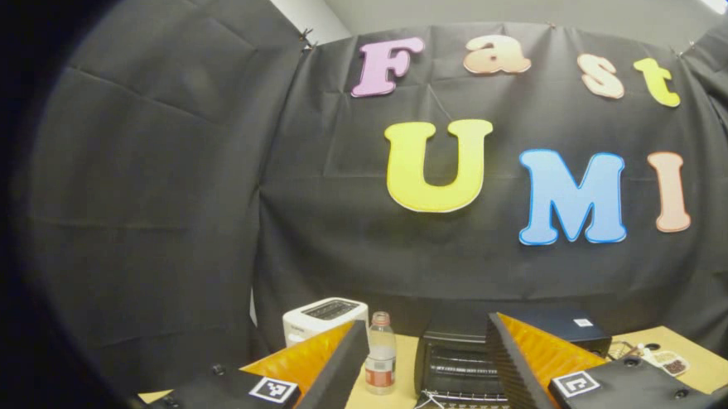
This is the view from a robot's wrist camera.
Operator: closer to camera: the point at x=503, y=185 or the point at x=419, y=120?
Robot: The point at x=503, y=185
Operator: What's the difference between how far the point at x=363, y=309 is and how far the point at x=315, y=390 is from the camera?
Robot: 567 mm
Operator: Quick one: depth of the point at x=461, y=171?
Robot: 749 mm
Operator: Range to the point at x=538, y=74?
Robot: 691 mm
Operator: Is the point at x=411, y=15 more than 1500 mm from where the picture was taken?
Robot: Yep
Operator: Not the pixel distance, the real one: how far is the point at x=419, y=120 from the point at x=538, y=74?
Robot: 499 mm
